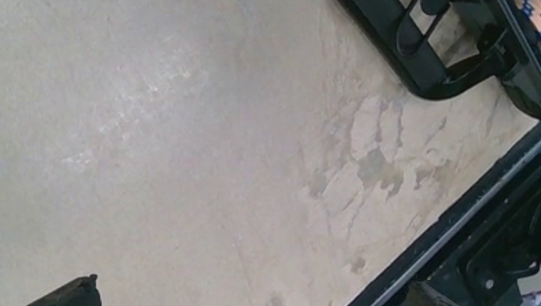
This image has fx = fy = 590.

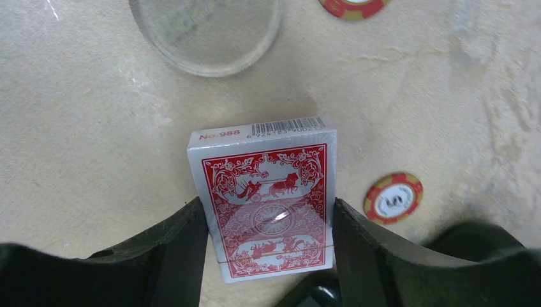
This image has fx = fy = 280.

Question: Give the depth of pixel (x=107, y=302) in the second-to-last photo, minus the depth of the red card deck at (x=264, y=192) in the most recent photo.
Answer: 7.8in

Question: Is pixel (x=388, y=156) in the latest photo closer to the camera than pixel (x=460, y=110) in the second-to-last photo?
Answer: yes

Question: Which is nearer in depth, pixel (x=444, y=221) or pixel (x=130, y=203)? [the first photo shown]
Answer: pixel (x=130, y=203)

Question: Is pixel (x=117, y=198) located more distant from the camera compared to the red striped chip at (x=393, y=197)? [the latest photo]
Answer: no

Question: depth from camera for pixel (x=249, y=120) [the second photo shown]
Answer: 5.5in

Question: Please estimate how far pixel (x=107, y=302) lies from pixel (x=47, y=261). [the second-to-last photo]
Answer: 1.8in

